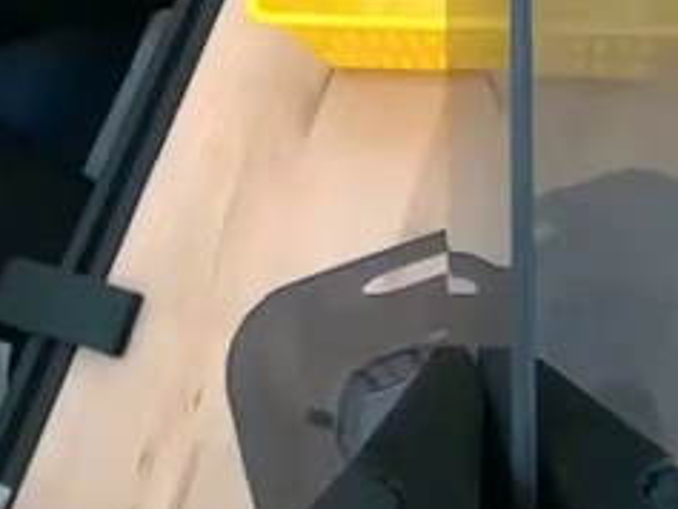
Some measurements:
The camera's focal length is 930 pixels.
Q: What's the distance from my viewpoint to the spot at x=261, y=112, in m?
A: Approx. 0.36 m
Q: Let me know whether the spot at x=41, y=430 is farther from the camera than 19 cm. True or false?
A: True
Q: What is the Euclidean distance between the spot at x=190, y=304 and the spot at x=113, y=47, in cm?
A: Approx. 50 cm
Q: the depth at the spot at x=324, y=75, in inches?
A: Approx. 14 in
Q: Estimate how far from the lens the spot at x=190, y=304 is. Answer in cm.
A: Approx. 35 cm
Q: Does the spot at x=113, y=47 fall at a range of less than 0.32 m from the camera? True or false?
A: False
